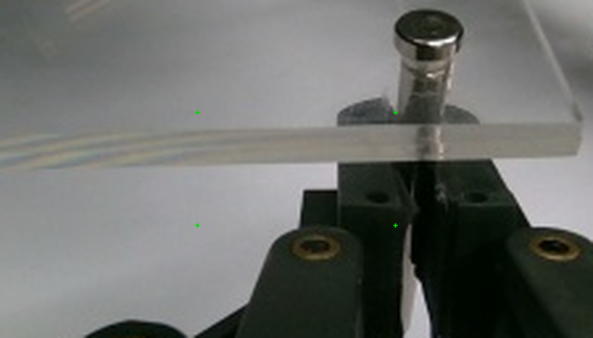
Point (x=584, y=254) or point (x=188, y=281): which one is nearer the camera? Point (x=584, y=254).
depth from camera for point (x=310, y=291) Approximately 6.7 cm.
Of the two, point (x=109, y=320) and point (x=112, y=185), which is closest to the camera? Should be point (x=109, y=320).
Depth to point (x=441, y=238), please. Approximately 8.3 cm.
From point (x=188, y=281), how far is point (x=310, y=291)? Close to 11.3 cm.
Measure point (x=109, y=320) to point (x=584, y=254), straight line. That's roughly 12.9 cm.
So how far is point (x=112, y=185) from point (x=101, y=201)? Roughly 0.7 cm in a straight line.
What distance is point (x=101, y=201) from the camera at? 18.2 cm.
